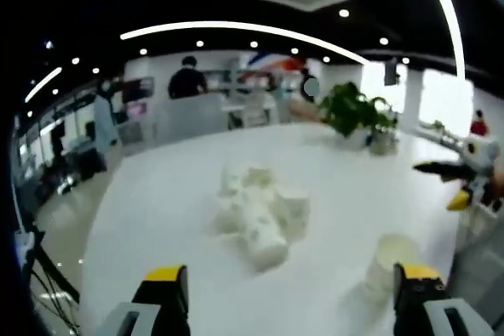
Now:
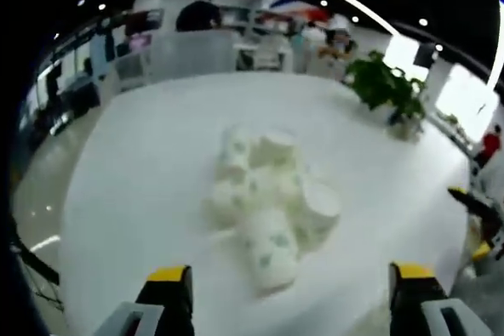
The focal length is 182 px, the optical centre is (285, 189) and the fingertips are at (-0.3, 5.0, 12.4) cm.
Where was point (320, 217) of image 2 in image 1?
[292, 202]
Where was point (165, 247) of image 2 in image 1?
[178, 250]
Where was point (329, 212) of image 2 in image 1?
[298, 196]
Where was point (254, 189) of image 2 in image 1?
[245, 197]
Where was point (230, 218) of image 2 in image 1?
[230, 224]
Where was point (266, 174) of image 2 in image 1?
[254, 188]
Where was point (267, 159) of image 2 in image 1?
[255, 180]
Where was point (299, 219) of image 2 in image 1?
[280, 211]
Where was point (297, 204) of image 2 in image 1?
[277, 201]
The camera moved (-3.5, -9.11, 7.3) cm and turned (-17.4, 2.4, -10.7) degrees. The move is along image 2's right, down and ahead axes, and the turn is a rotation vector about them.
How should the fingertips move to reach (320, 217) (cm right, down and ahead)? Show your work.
Same point in image 1: (292, 202)
Lens distortion: small
Without the rotation = (292, 202) rotated by (17.4, -2.4, 10.7) degrees = (287, 147)
Parallax in y = 147 - 217 = -70 px
Pixels from centre = 147 - 189 = -42 px
Depth = (focal length * move down - pixels from centre * move ahead) / parallax = (182 * (-9.11) - (-42) * 7.3) / (-70) = (-1658.02 - (-306.6)) / (-70) = -1351.42 / (-70) = 19.3 cm
Right of the camera = (x - centre x) * depth / focal length = (320 - 285) * 19.3 / 182 = 3.7 cm
Down from the camera = (y - centre y) * depth / focal length = (217 - 189) * 19.3 / 182 = 3.0 cm
Offset = (right, down, depth) - fingertips = (3.7, 3.0, 19.3) - (-0.3, 5.0, 12.4) = (4.0, -2.0, 6.9) cm
Between the fingers? no
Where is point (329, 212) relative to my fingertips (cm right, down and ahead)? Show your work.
Same point in image 1: (298, 196)
Lens distortion: small
Without the rotation = (298, 196) rotated by (17.4, -2.4, 10.7) degrees = (294, 142)
Parallax in y = 142 - 212 = -70 px
Pixels from centre = 142 - 189 = -47 px
Depth = (focal length * move down - pixels from centre * move ahead) / parallax = (182 * (-9.11) - (-47) * 7.3) / (-70) = (-1658.02 - (-343.1)) / (-70) = -1314.92 / (-70) = 18.8 cm
Right of the camera = (x - centre x) * depth / focal length = (329 - 285) * 18.8 / 182 = 4.5 cm
Down from the camera = (y - centre y) * depth / focal length = (212 - 189) * 18.8 / 182 = 2.4 cm
Offset = (right, down, depth) - fingertips = (4.5, 2.4, 18.8) - (-0.3, 5.0, 12.4) = (4.8, -2.6, 6.4) cm
Between the fingers? no
